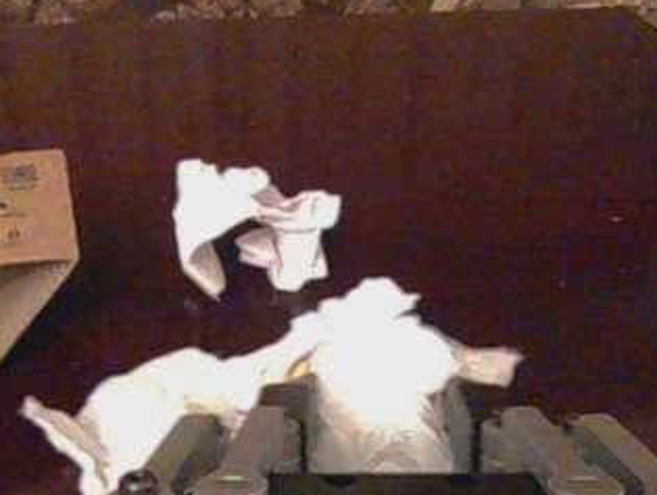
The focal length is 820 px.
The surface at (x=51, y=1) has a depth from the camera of 1343 mm.
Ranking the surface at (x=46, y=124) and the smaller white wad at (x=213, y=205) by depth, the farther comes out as the surface at (x=46, y=124).
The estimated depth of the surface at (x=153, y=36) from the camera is 479 mm.
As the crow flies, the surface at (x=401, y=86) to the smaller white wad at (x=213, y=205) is 186 mm.
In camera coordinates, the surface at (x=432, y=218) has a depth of 325 mm.
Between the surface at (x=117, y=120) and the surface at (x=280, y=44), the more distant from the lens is the surface at (x=280, y=44).
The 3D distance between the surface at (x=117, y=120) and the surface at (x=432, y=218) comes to 165 mm.
